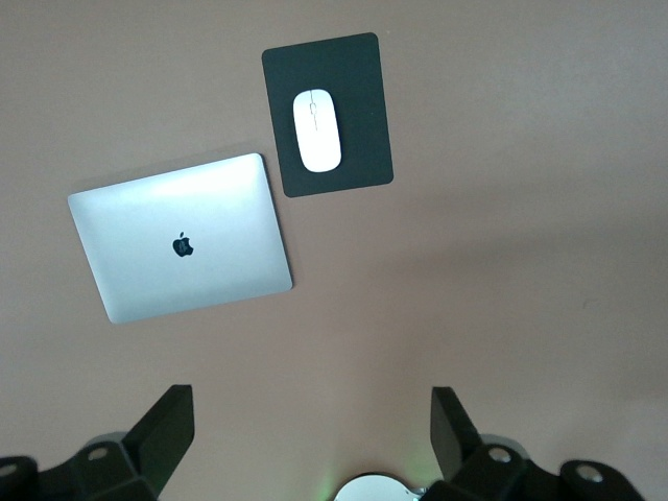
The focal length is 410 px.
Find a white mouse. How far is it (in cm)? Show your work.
Location: (314, 112)
Opposite edges: (310, 89), (324, 172)
Apparent size = sqrt((324 - 310)^2 + (172 - 89)^2) = 84 px
Physical size: about 11.5 cm
Distance from the camera = focal length * physical size / apparent size = 410 * 11.5 / 84 = 56.1 cm
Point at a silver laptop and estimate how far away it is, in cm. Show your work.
Location: (186, 239)
Opposite edges: (89, 262), (276, 220)
Apparent size = sqrt((276 - 89)^2 + (262 - 220)^2) = 192 px
Physical size: about 30.2 cm
Distance from the camera = focal length * physical size / apparent size = 410 * 30.2 / 192 = 64.5 cm
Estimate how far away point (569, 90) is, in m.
0.57
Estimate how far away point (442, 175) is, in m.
0.60
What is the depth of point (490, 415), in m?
0.68
